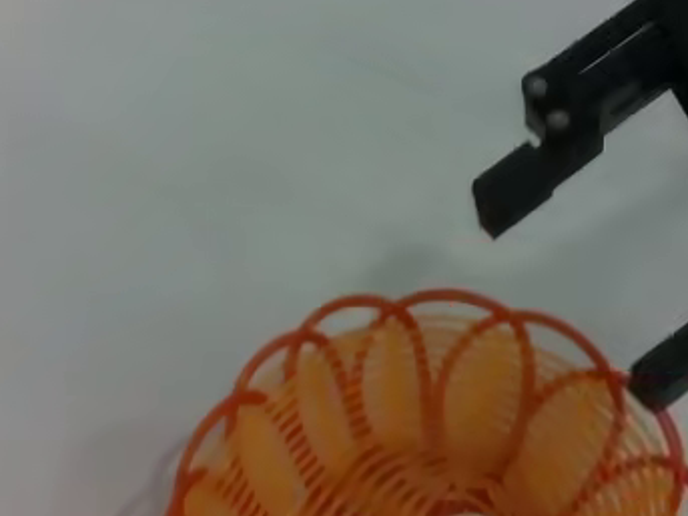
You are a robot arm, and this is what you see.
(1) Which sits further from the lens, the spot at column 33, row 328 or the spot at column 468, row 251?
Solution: the spot at column 468, row 251
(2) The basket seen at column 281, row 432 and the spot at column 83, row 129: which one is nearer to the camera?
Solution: the basket seen at column 281, row 432
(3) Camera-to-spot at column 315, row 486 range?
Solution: approximately 345 millimetres
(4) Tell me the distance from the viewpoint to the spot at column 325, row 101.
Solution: approximately 513 millimetres
